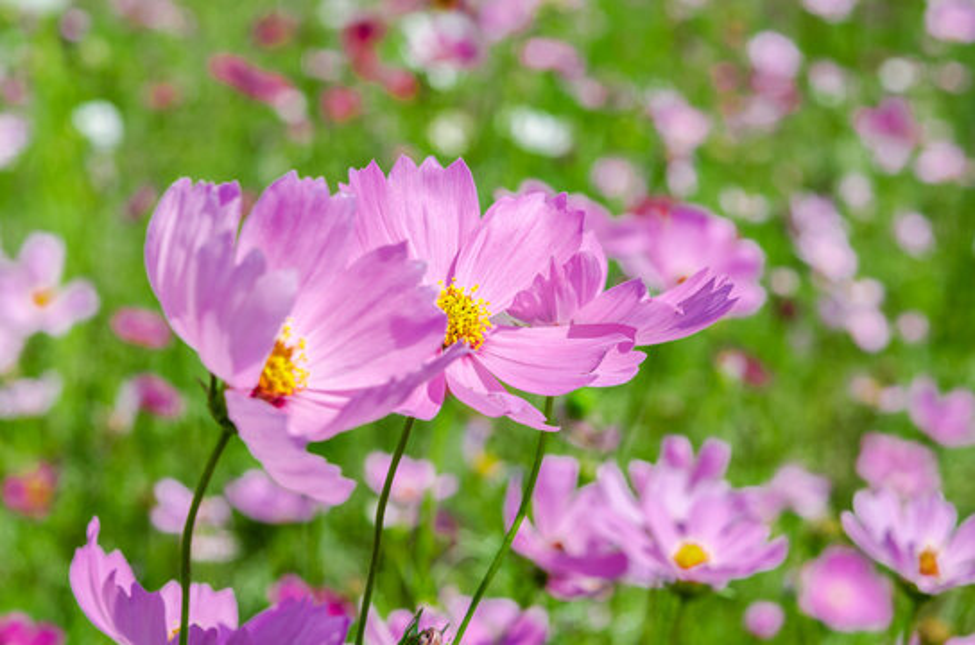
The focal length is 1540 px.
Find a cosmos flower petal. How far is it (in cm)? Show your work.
Position in the image: (545, 357)
Edge pixels: (479, 359), (626, 339)
Size in the image = sqrt((626 - 479)^2 + (359 - 339)^2) = 148 px
Actual size ≈ 3.2 cm
Distance = focal length * actual size / size in the image = 1540 * 3.2 / 148 = 33.3 cm
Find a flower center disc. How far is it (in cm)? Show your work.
Position in the image: (284, 369)
Edge pixels: (271, 402), (289, 325)
Size in the image = sqrt((289 - 271)^2 + (402 - 325)^2) = 79 px
Actual size ≈ 1.6 cm
Distance = focal length * actual size / size in the image = 1540 * 1.6 / 79 = 31.2 cm
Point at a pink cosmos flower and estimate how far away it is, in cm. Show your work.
Position in the image: (293, 318)
Edge pixels: (181, 181), (375, 418)
Size in the image = sqrt((375 - 181)^2 + (418 - 181)^2) = 306 px
Actual size ≈ 5.9 cm
Distance = focal length * actual size / size in the image = 1540 * 5.9 / 306 = 29.7 cm
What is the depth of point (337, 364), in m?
0.314
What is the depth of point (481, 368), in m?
0.345
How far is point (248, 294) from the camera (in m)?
0.287
